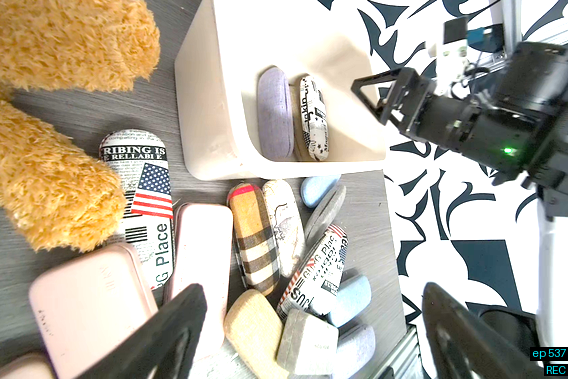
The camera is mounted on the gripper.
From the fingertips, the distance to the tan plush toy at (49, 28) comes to 0.221 m.
